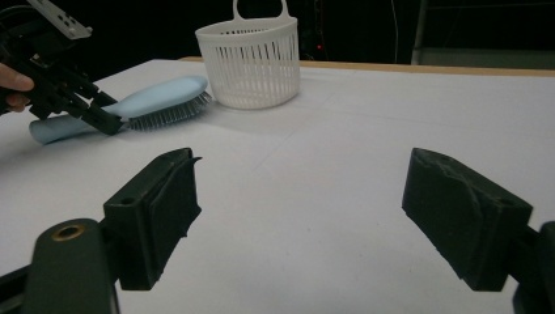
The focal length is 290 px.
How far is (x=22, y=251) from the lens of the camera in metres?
0.206

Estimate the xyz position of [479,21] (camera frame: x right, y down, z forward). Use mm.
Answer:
(941, -628, 1310)

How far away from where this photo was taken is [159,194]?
7.2 cm

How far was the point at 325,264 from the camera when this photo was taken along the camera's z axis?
16.7cm

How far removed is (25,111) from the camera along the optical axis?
47.4 centimetres

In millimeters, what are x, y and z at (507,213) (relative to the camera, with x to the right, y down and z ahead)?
(52, 13, 64)

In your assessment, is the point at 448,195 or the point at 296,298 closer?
the point at 448,195

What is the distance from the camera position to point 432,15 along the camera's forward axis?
139.0cm

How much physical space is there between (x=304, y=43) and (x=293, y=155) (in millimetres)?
1937

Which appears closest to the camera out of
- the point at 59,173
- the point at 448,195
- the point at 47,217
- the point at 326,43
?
the point at 448,195

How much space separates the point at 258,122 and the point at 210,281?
206 mm

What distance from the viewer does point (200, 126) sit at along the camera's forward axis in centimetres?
34.8

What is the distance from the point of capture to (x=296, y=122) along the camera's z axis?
0.324 m

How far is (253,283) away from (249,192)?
8.1 cm

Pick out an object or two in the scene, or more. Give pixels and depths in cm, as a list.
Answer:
- brush [157,94]: 34.4 cm

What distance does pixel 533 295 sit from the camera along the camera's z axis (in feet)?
0.200

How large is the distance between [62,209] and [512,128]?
40.8 centimetres

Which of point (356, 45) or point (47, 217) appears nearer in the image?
point (47, 217)
